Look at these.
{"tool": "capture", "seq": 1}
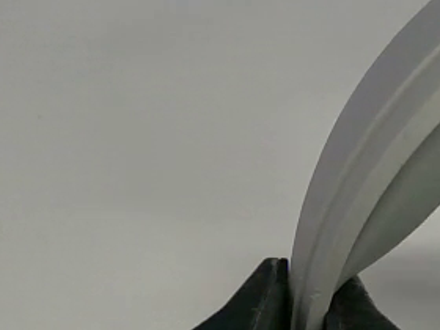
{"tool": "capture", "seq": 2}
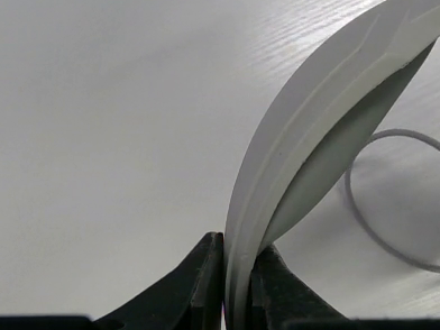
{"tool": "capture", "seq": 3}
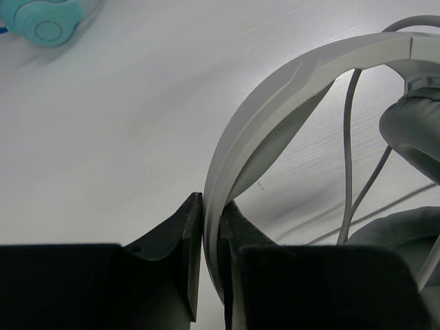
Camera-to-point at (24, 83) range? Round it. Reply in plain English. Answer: The depth is 41 centimeters.
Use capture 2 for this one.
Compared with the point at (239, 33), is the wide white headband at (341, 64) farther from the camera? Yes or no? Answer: No.
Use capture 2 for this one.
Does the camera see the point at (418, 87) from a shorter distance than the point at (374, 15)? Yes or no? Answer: No.
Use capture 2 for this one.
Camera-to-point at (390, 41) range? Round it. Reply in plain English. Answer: 10 centimeters or so.
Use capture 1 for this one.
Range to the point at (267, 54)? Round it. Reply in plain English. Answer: Somewhere near 38 centimeters.
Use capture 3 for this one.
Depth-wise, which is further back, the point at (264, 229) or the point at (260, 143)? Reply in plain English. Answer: the point at (264, 229)
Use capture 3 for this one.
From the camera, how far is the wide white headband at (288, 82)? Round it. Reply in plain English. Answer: The camera is 10 centimeters from the wide white headband at (288, 82).
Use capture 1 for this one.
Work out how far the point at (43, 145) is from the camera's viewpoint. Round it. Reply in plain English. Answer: It's 40 centimeters away.
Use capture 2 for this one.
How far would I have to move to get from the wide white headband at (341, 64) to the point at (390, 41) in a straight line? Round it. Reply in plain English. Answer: I get 1 centimeter.
